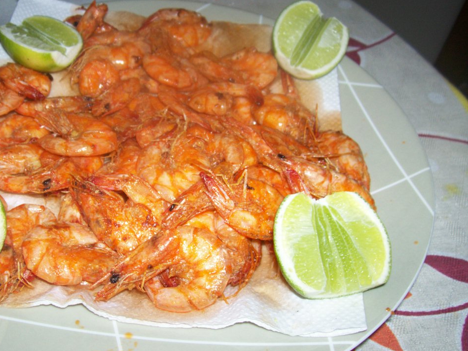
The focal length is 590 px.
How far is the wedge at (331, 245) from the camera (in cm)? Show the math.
Endpoints: (273, 245), (390, 245)
Physical span: about 5.0 cm
Apparent span = 390 - 273 = 117 px
Depth = focal length * physical span / apparent span = 590 * 5.0 / 117 = 25.2 cm
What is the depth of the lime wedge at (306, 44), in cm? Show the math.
Endpoints: (310, 0), (310, 79)
Physical span: about 4.7 cm
Apparent span = 79 - 0 = 79 px
Depth = focal length * physical span / apparent span = 590 * 4.7 / 79 = 35.1 cm
